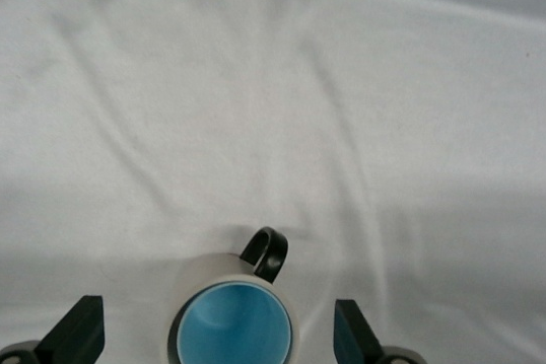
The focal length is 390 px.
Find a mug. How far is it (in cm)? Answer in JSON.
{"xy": [228, 323], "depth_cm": 31.0}
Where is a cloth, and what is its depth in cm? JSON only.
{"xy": [147, 92], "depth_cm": 32.1}
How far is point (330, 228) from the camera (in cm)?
34.7
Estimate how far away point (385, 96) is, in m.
0.352
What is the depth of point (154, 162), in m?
0.323
